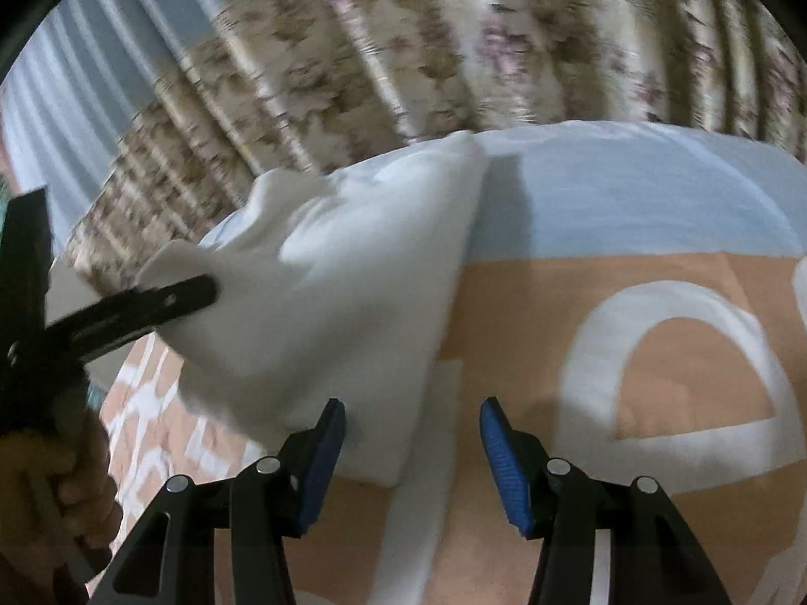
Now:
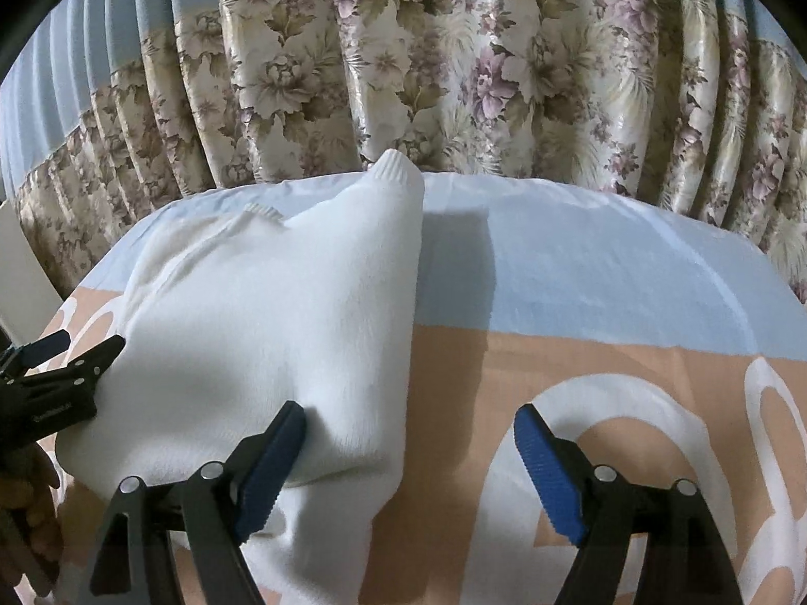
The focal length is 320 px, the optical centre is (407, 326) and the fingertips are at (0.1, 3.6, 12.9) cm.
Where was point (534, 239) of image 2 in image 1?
[571, 174]
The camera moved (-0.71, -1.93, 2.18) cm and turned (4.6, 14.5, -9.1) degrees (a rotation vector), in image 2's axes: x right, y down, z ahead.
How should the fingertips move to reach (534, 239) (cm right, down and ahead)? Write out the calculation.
In image 1: (571, 174)
Lens distortion: too large to triangulate
Depth by eye ~ 23.3 cm
Right of the camera ~ 10.0 cm
Down from the camera ~ -6.9 cm
Offset = (right, down, depth) - fingertips = (10.0, -6.9, 23.3) - (0.1, 3.6, 12.9) = (9.9, -10.5, 10.4) cm
Would closing now pinch that exact spot? no
